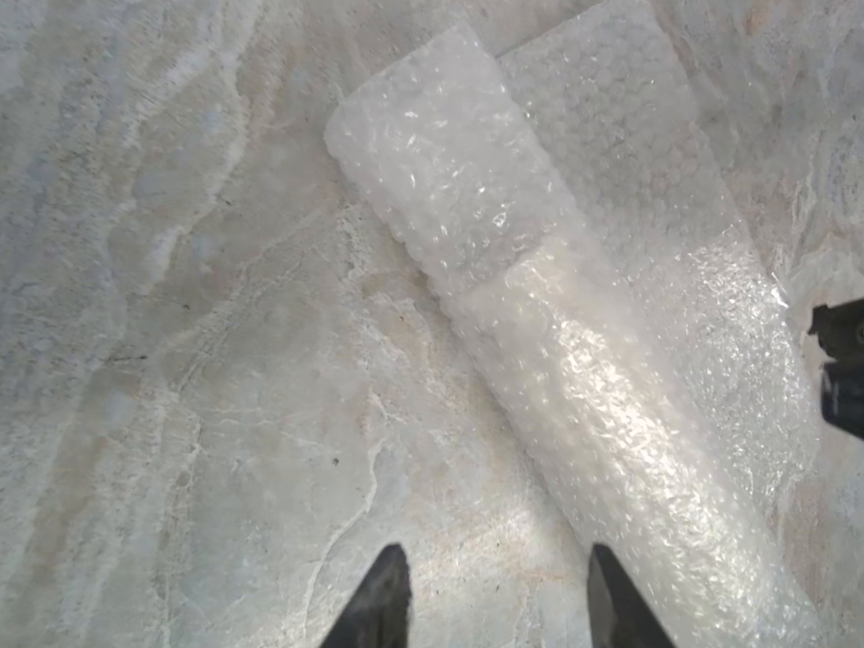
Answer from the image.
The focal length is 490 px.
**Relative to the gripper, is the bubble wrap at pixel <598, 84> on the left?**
no

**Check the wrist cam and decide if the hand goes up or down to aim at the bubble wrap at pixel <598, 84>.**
up

